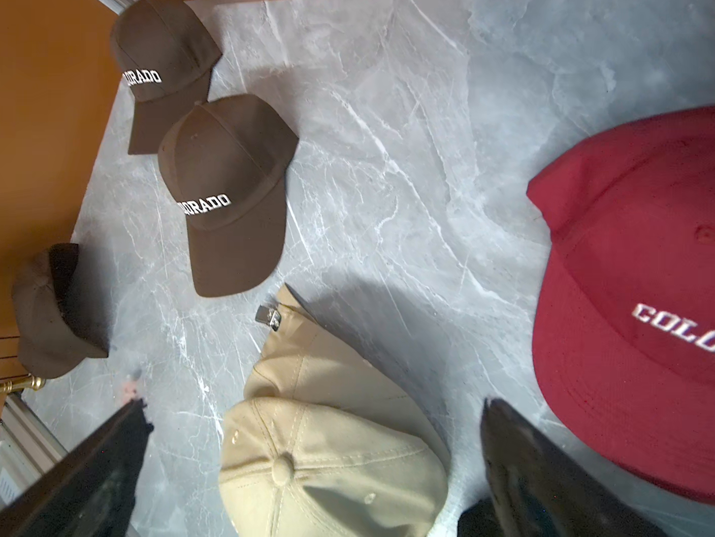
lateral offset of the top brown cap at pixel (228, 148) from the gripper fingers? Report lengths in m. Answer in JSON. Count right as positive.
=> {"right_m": -0.094}
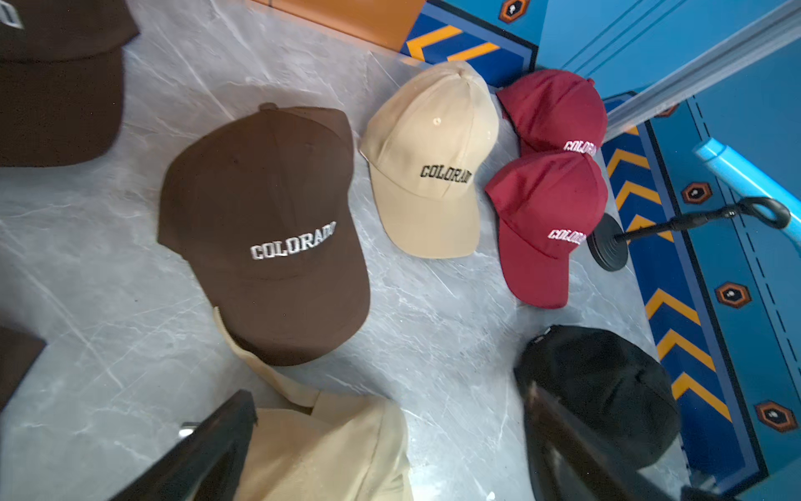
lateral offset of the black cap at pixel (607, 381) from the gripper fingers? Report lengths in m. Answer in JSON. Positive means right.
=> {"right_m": 0.263}
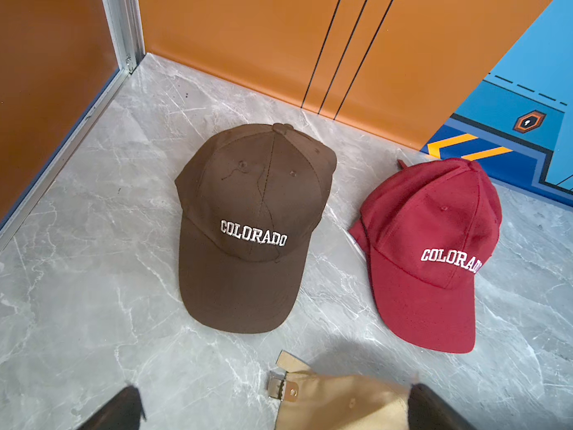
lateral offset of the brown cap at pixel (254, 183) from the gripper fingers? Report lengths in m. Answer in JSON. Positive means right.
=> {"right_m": -0.023}
